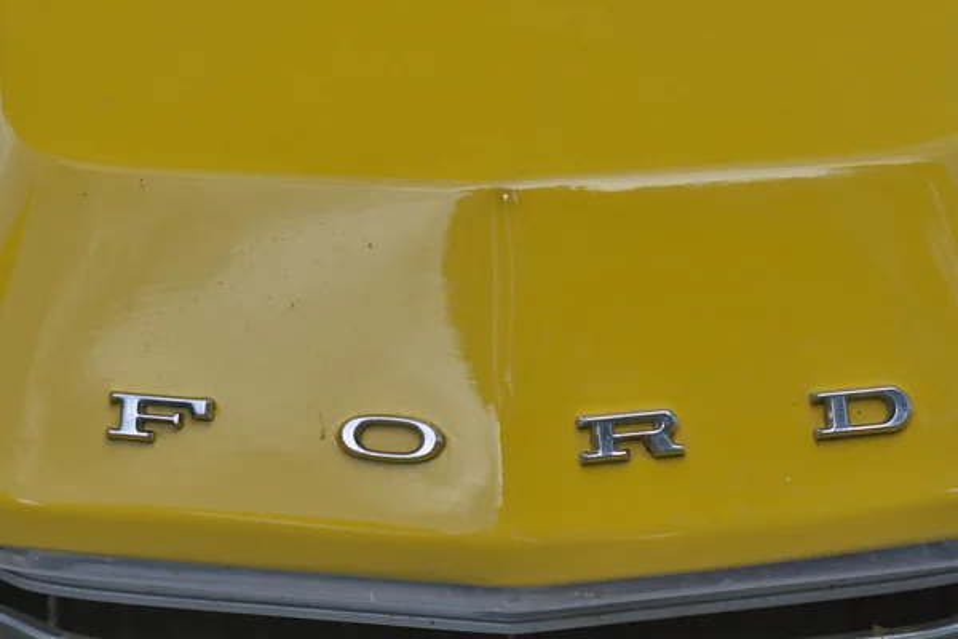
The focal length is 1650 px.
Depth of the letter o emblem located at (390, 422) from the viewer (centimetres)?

86.3 cm.

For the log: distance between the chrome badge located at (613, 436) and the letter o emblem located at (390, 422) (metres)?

0.118 m.

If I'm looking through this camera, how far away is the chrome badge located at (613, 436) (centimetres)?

86.6 cm.

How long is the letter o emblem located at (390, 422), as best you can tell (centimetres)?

5.5 cm.

